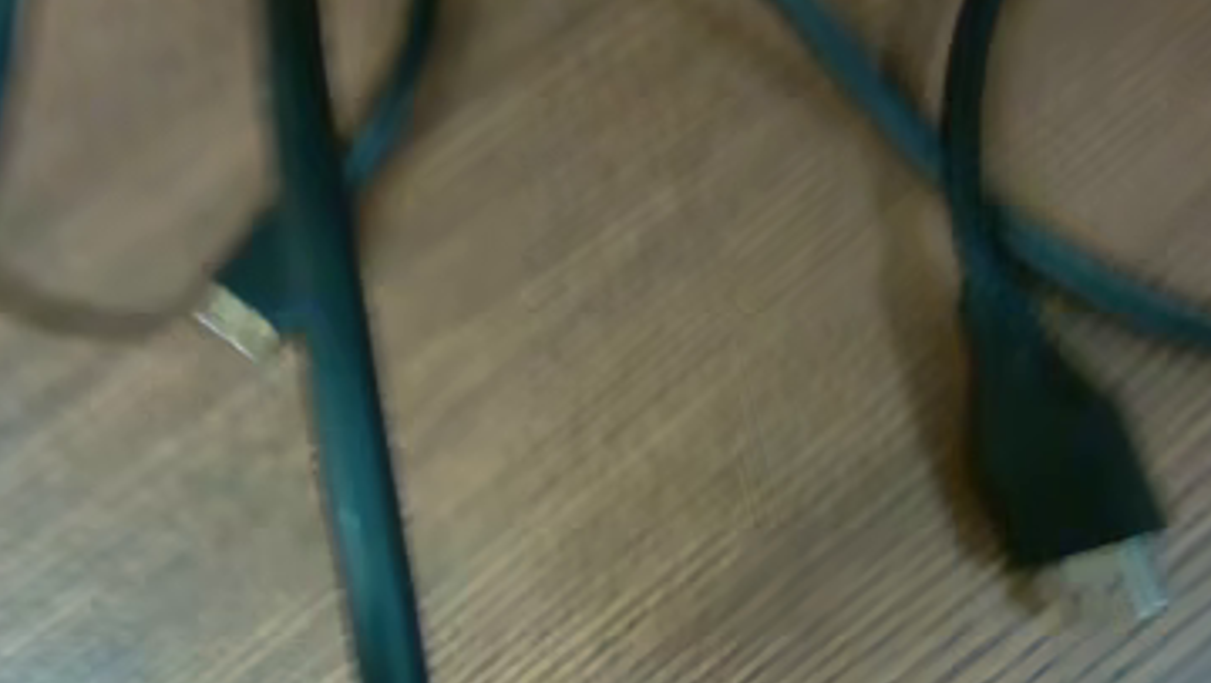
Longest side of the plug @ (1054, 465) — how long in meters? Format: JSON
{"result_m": 0.047}
